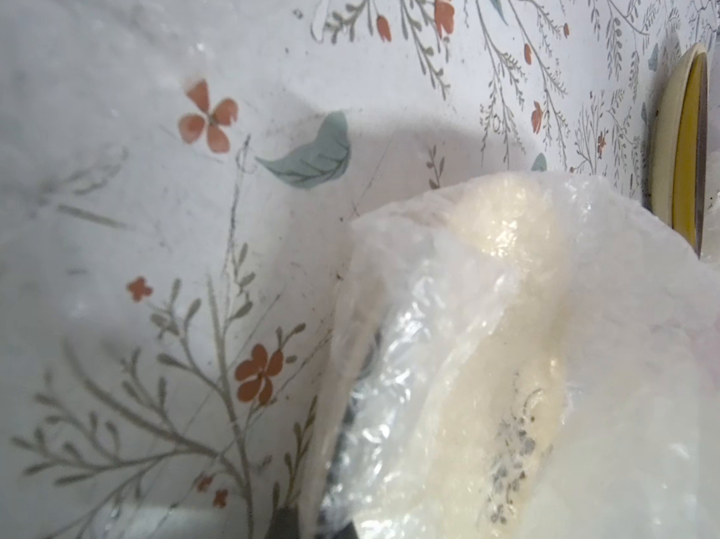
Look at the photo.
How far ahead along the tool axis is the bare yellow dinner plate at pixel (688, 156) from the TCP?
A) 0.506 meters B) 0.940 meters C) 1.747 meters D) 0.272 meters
D

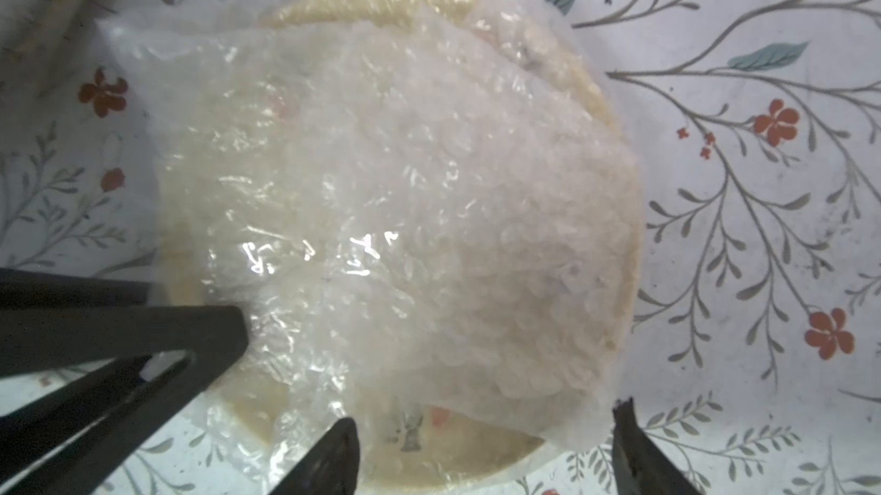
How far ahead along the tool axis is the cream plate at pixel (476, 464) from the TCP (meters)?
0.015 meters.

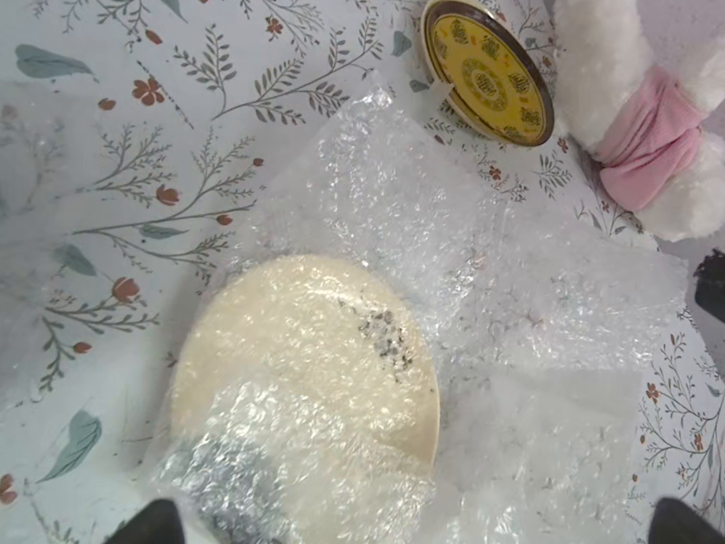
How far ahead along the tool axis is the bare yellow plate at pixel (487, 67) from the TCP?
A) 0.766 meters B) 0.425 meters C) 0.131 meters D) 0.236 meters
B

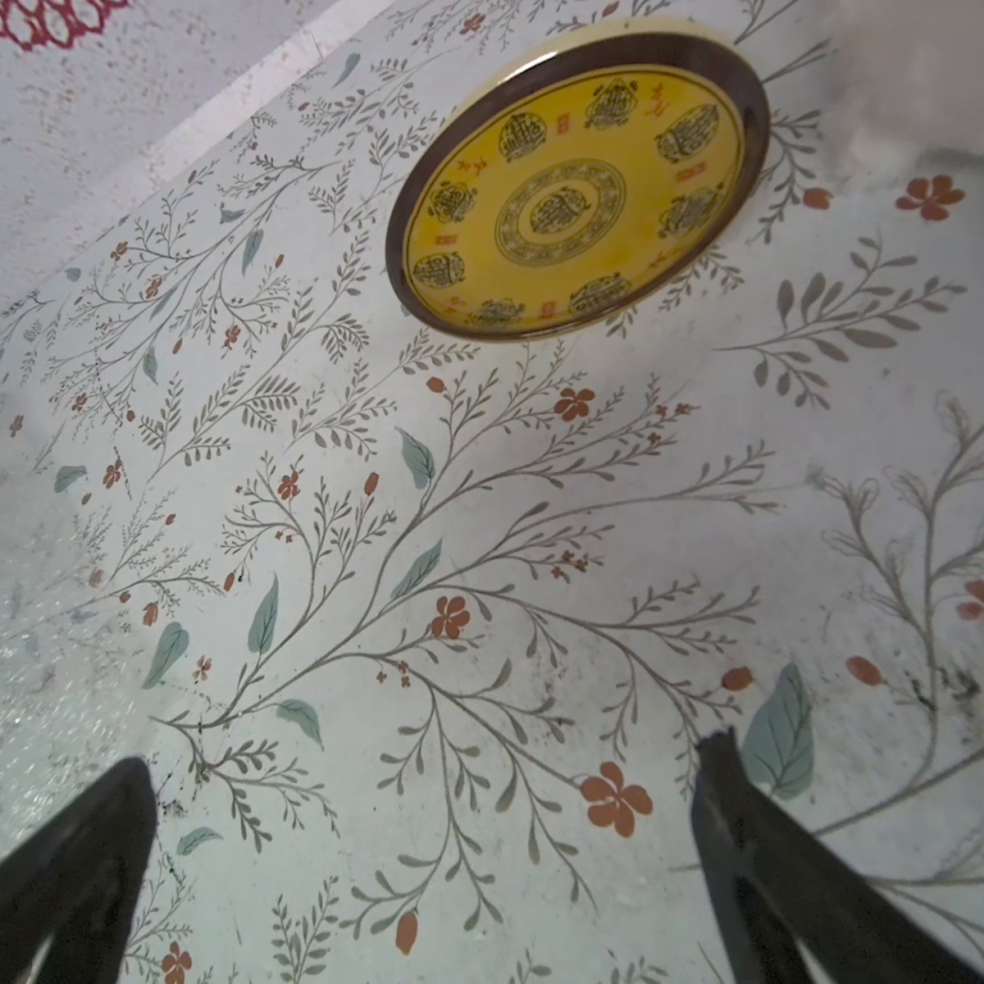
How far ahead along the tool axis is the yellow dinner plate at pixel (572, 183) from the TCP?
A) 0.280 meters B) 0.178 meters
B

